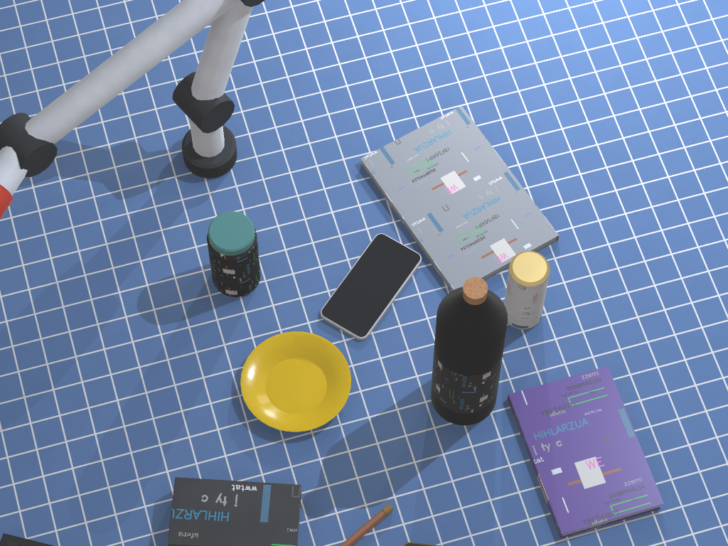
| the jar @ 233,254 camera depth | 2.6 m |
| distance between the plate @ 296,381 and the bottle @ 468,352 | 0.3 m |
